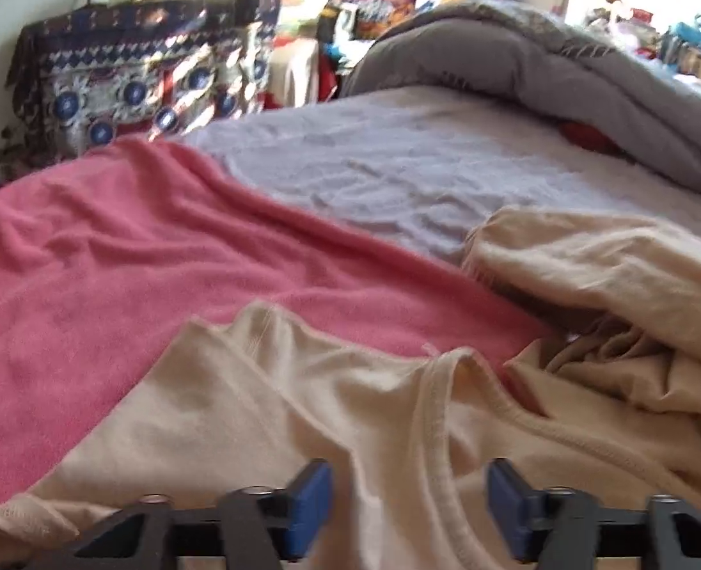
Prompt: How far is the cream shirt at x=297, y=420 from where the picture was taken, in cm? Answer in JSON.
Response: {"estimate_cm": 19}

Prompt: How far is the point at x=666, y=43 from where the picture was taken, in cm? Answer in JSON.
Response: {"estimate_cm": 192}

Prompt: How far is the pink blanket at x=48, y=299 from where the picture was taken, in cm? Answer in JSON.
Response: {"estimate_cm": 25}

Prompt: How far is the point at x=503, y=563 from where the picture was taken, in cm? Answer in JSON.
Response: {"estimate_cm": 14}

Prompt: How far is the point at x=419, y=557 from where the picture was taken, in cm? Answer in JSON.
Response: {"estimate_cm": 14}

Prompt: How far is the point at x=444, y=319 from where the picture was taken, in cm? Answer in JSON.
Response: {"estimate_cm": 27}

